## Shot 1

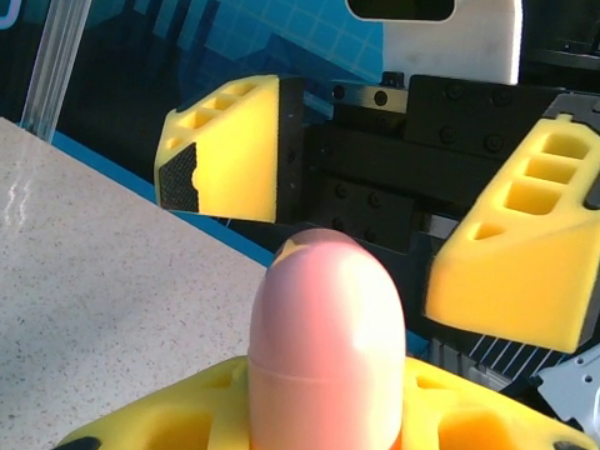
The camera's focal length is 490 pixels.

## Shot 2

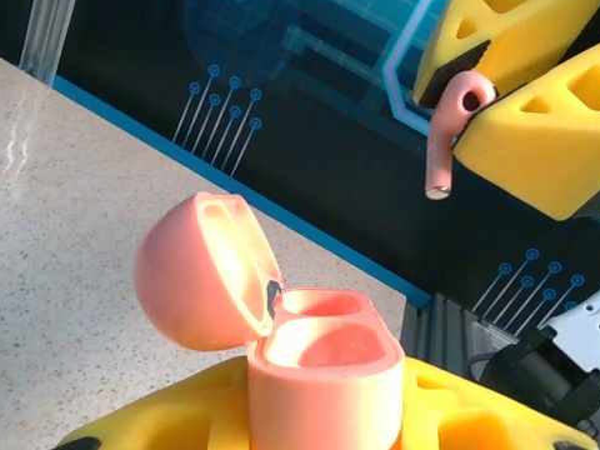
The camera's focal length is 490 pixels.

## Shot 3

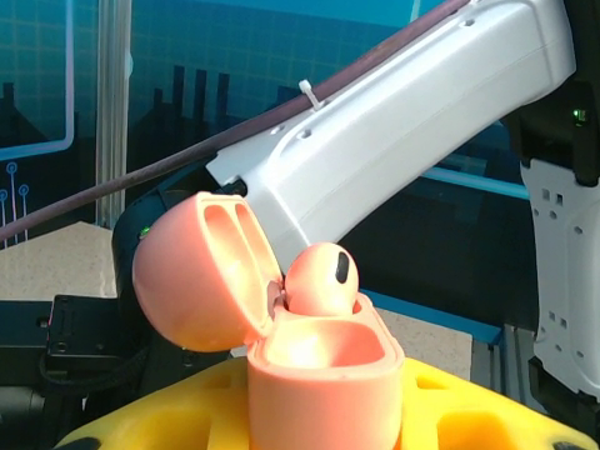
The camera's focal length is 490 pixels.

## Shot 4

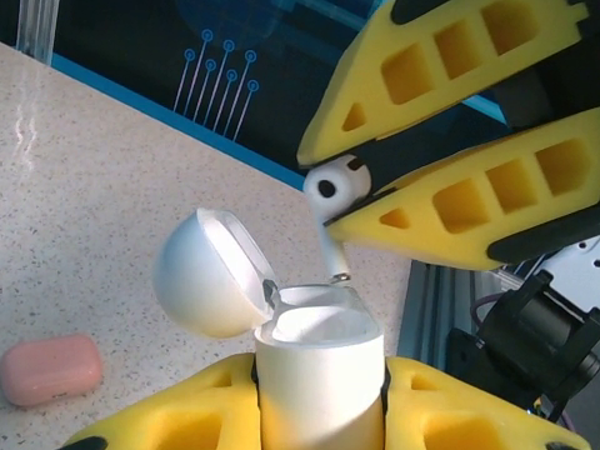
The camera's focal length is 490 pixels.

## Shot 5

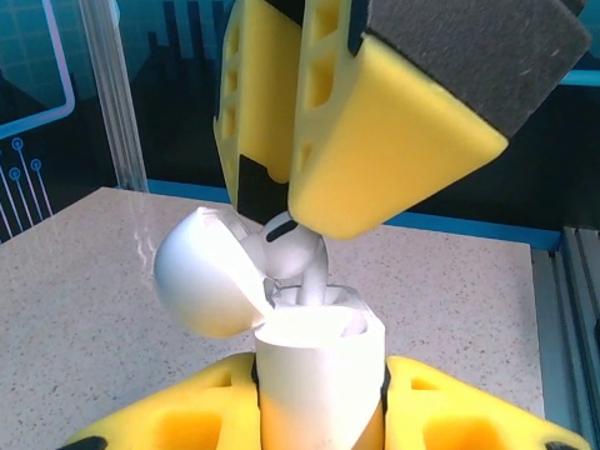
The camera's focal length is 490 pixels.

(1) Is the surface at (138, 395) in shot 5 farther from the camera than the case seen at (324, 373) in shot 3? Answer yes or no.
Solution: yes
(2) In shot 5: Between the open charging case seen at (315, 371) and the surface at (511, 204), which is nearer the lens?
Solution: the open charging case seen at (315, 371)
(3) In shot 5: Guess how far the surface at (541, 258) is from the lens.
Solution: approx. 24.8 in
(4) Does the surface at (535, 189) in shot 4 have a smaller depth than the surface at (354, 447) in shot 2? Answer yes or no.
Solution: no
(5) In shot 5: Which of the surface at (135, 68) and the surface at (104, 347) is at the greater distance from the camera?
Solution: the surface at (135, 68)
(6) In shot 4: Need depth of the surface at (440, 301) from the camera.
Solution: approx. 23.8 in
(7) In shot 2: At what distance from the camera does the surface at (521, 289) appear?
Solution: approx. 27.6 in
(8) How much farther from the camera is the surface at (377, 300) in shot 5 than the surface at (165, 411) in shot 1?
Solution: 18.6 in
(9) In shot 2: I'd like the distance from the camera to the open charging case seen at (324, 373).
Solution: approx. 2.3 in
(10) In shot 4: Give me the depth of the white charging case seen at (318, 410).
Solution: approx. 2.8 in
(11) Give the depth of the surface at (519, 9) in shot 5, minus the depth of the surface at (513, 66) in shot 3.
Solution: -5.6 in
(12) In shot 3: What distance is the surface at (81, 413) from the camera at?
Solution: approx. 8.6 in
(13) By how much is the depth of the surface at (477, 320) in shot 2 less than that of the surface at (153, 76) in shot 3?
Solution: 4.8 in
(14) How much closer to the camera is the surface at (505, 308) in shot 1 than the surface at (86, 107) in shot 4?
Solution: 22.6 in
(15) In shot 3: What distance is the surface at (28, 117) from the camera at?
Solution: approx. 29.3 in
